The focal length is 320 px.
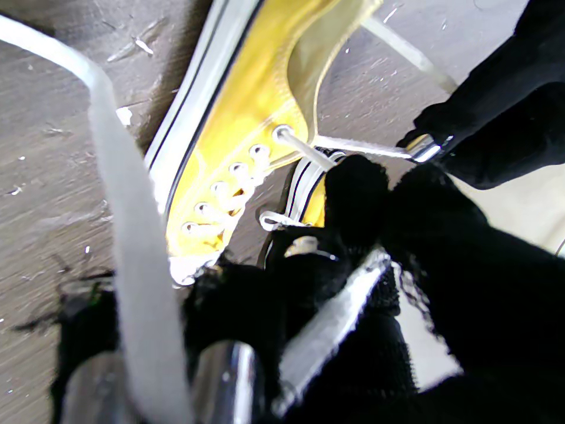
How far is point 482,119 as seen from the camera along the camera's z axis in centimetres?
16.5

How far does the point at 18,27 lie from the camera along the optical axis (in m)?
0.122

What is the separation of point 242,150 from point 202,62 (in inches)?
2.51

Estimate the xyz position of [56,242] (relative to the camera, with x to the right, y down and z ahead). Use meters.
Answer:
(-0.147, 0.020, 0.196)

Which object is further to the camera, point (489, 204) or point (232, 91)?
point (489, 204)

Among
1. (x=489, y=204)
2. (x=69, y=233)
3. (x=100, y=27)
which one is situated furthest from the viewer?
(x=489, y=204)

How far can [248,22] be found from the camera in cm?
18.8

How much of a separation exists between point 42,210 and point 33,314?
0.095 m

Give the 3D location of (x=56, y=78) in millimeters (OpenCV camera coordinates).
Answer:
(-107, -63, 143)

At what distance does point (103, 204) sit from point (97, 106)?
6.9 centimetres

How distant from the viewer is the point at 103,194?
200 mm

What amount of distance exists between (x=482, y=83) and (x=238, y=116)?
0.447 feet

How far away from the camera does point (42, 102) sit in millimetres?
144

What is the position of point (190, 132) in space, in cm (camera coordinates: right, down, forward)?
(-6.1, -5.2, 20.8)

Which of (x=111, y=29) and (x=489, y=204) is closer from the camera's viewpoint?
(x=111, y=29)

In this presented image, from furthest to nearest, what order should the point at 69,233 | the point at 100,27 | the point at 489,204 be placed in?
the point at 489,204 → the point at 69,233 → the point at 100,27

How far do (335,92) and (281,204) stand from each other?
0.128 m

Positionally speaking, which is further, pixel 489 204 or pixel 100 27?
pixel 489 204

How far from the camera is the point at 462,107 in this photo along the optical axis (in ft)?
0.546

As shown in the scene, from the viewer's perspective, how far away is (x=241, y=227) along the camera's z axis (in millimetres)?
338

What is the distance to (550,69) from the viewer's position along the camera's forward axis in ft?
0.489

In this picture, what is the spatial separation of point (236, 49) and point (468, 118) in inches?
5.18

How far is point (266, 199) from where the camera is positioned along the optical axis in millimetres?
342
